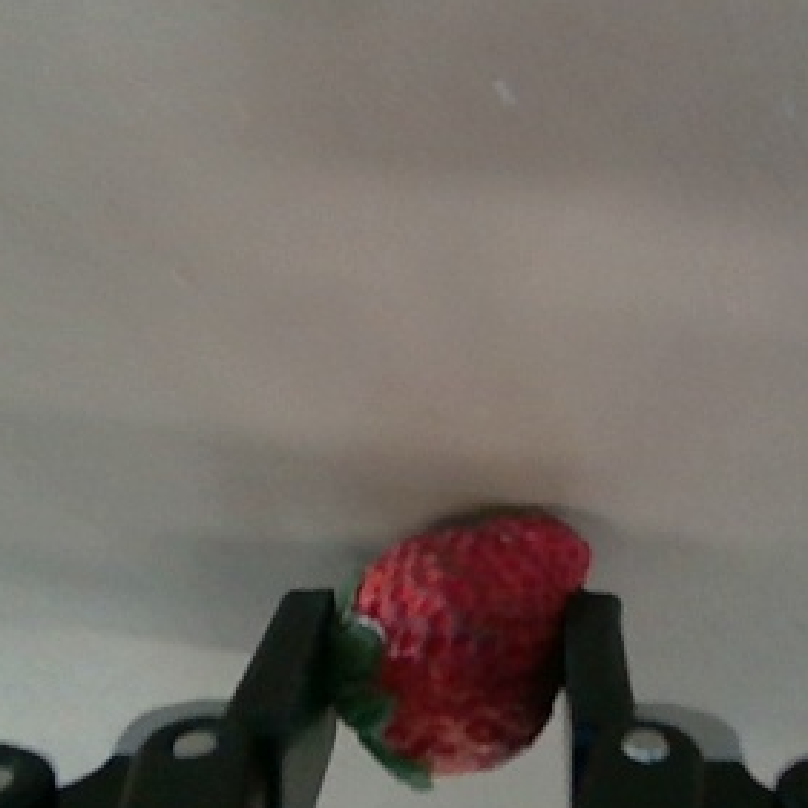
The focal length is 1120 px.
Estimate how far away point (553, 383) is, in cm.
15.4
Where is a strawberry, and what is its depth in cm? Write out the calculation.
Pixel: (447, 639)
Opposite edges: (416, 782), (482, 517)
Span in pixels = √((482 - 416)² + (782 - 517)²) = 273 px
Physical span ≈ 3.6 cm
Depth = focal length · physical span / span in pixels = 1120 · 3.6 / 273 = 14.8 cm
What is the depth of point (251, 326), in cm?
15.1
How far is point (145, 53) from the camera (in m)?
0.136
